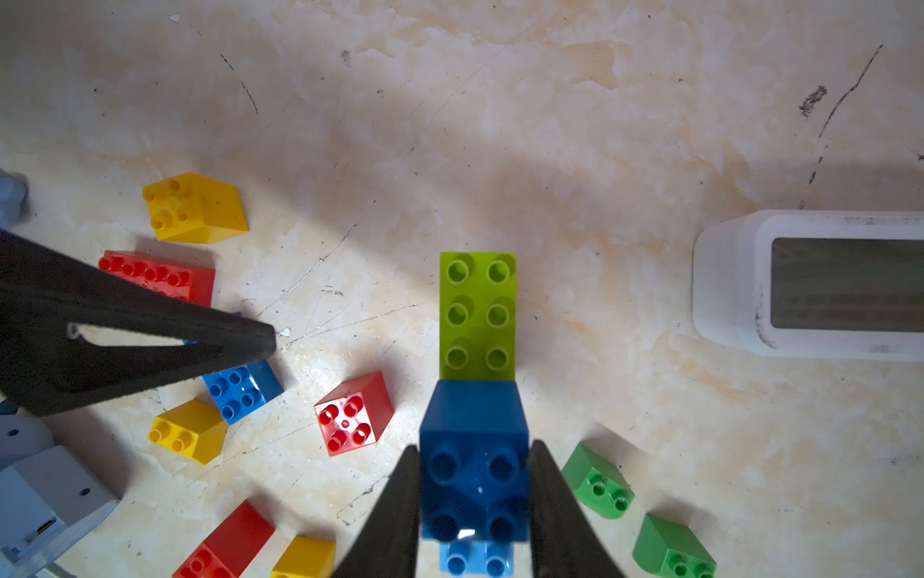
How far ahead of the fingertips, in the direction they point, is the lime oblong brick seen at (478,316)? 4.7 cm
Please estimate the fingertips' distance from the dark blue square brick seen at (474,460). 0.8 cm
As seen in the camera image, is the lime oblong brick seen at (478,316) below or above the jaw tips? above
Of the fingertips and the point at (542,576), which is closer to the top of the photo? the fingertips
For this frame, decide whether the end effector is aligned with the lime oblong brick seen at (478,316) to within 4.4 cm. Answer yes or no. yes
